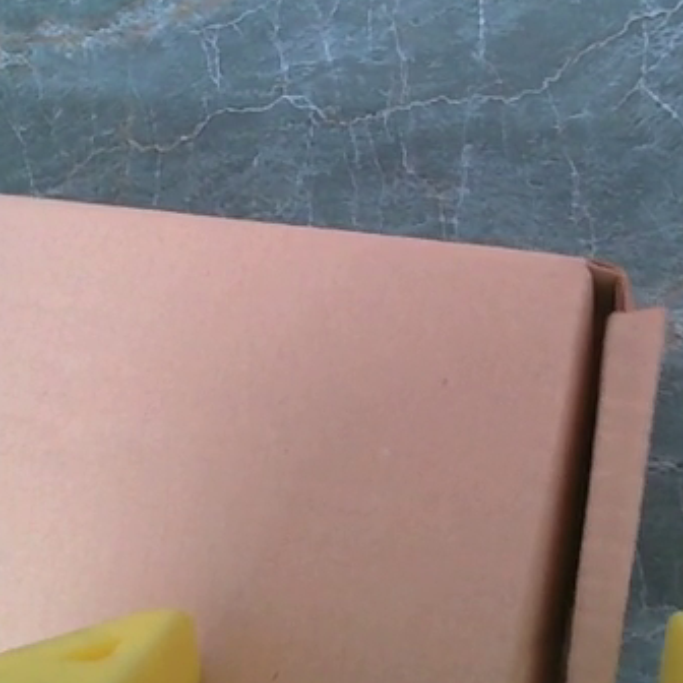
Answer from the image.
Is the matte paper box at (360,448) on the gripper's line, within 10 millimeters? No
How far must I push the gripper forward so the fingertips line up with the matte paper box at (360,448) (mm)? 15 millimeters
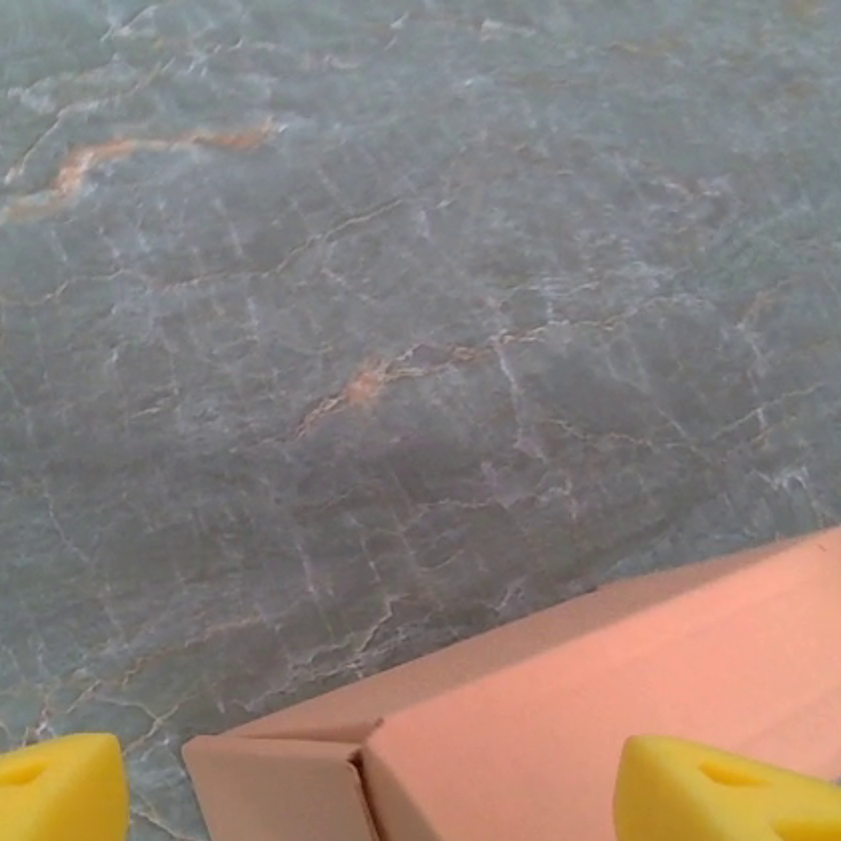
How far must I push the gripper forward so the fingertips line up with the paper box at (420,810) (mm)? 9 millimeters
